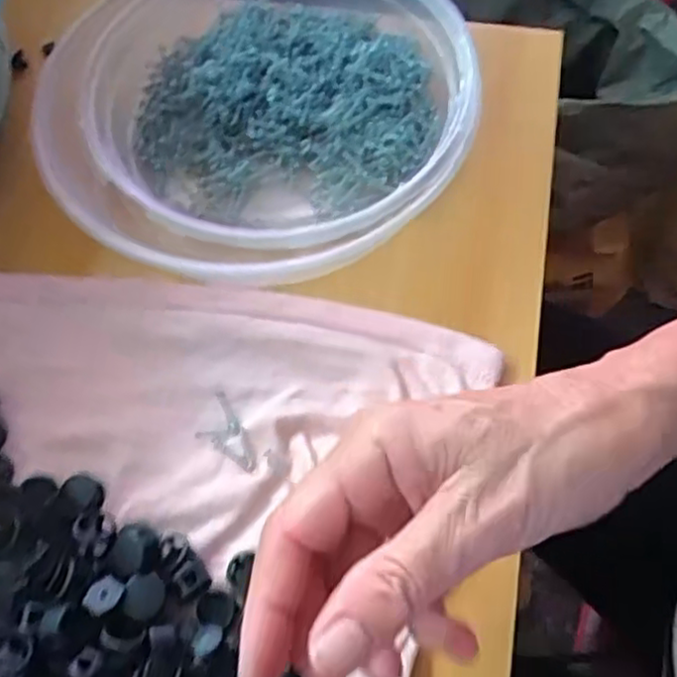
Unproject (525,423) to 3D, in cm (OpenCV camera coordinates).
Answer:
(5.6, 2.5, 21.0)

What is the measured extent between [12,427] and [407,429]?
202 millimetres

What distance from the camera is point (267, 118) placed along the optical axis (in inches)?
14.85

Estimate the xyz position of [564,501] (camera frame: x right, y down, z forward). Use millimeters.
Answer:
(66, 48, 208)

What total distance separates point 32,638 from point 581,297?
767 millimetres

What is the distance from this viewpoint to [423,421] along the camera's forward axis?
215 millimetres

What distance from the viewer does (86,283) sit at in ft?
1.16

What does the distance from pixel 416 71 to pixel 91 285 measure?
8.26 inches

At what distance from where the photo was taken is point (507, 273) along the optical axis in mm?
607

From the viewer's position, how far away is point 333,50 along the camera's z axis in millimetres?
387

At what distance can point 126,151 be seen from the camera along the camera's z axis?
1.218 feet

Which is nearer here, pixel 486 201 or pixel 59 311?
pixel 59 311

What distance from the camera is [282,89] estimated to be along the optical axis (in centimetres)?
37.9

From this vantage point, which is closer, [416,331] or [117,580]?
[117,580]

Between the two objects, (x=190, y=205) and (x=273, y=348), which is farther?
(x=190, y=205)

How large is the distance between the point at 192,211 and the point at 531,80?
25.0 cm

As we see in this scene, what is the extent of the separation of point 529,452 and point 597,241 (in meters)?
0.65

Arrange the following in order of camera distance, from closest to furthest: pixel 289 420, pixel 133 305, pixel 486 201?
pixel 289 420
pixel 133 305
pixel 486 201

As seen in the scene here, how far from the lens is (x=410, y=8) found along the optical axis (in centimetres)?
39.5

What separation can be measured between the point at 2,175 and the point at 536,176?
0.38 m

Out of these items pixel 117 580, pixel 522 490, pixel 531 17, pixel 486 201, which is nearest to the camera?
pixel 522 490

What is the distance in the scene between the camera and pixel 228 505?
0.996 feet

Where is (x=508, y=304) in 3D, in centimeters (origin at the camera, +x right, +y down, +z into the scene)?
(15.2, -3.0, 62.3)
